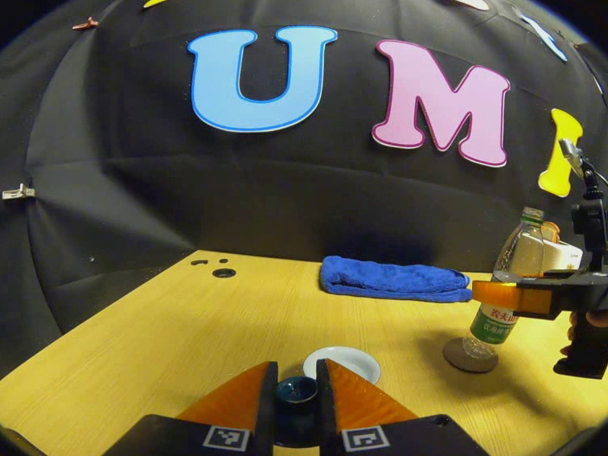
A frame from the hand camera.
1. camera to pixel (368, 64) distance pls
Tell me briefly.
From the lens, pixel (368, 64) is about 42.6 cm away.
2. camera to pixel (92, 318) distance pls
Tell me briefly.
From the lens, pixel (92, 318) is about 29.8 cm away.
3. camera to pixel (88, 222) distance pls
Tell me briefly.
From the lens, pixel (88, 222) is about 50.5 cm away.
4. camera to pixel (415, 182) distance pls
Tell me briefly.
From the lens, pixel (415, 182) is about 53.9 cm away.
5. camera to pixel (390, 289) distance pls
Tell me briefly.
From the lens, pixel (390, 289) is about 49.6 cm away.
